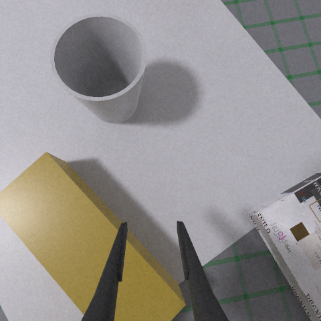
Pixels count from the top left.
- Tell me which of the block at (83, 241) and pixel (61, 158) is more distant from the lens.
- Pixel (61, 158)
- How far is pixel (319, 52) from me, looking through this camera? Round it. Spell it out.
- Twenty-eight centimetres
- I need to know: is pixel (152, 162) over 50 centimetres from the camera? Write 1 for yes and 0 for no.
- 0
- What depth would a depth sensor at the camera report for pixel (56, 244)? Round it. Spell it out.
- Eighteen centimetres
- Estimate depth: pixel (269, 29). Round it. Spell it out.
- Twenty-nine centimetres
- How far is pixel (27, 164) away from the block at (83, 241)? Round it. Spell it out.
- Eleven centimetres
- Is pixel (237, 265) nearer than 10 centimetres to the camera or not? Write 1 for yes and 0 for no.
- 0
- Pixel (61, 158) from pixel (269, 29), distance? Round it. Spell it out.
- Twenty-eight centimetres
